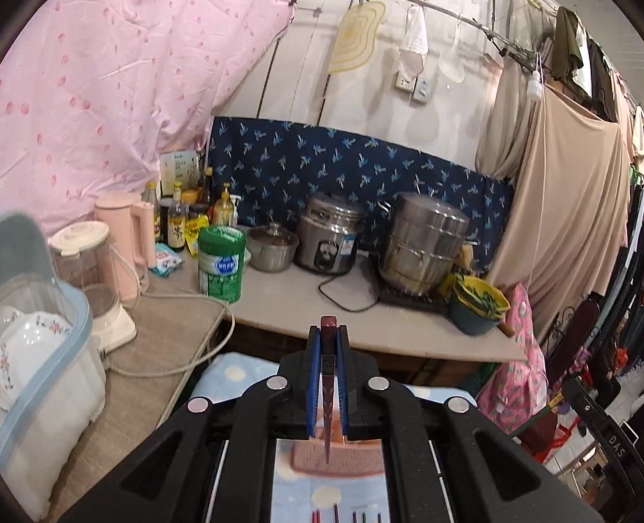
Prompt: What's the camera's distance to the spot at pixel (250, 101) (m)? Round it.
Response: About 1.02 meters from the camera.

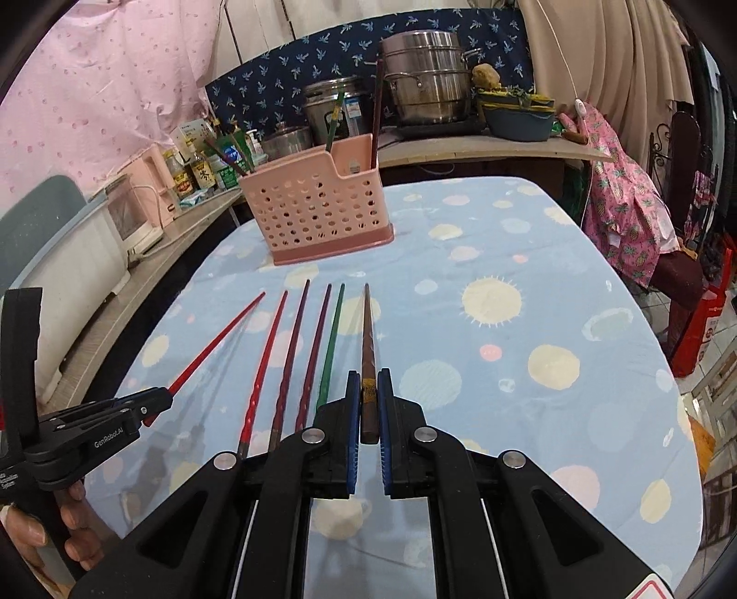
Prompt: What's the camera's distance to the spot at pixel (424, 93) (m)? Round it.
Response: About 0.65 meters from the camera.

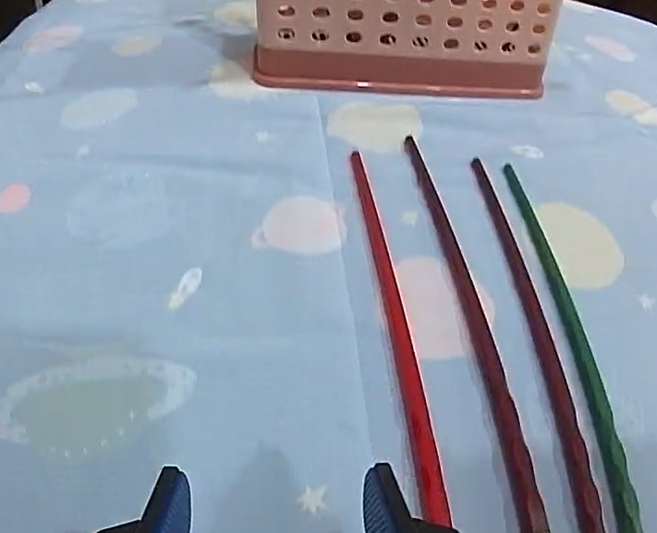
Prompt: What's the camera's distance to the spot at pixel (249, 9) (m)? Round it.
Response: About 0.41 meters from the camera.

